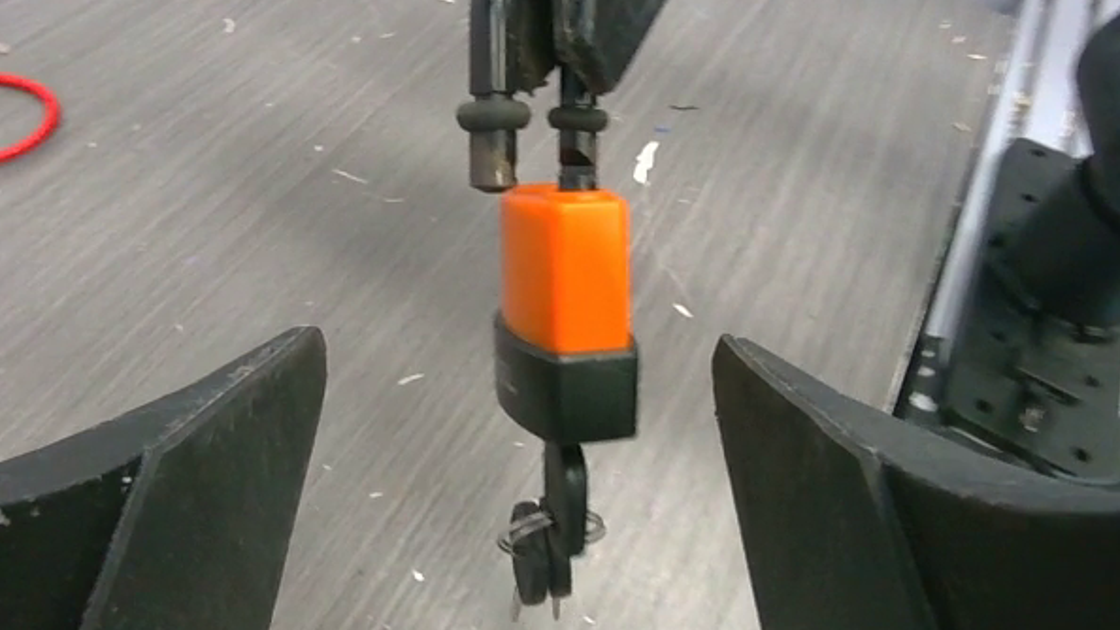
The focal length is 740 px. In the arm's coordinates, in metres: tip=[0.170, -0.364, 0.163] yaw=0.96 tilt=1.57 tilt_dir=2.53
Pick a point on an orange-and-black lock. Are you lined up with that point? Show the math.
Orange-and-black lock: at (562, 325)
Going straight down, the gripper lands at: (517, 347)
Offset right in the picture ≈ 0.005 m
Offset up in the picture ≈ -0.014 m (as if seen from straight overhead; perspective puts the point's pixel above the landing spot)
Picture right, in the arm's axes = (cos(yaw), sin(yaw)) = (cos(0.96), sin(0.96)) = (0.574, 0.819)
Picture up, in the arm's axes = (-sin(yaw), cos(yaw)) = (-0.819, 0.574)
Move = offset right * picture right + offset up * picture up = 0.005 * (0.574, 0.819) + (-0.014) * (-0.819, 0.574) = (0.014, -0.004) m
New position = tip + move = (0.170, -0.364) + (0.014, -0.004) = (0.184, -0.368) m
Length of the move = sqrt(0.014^2 + (-0.004)^2) = 0.015 m
Lined up (within 0.02 m)? 0.015 < 0.02, so yes
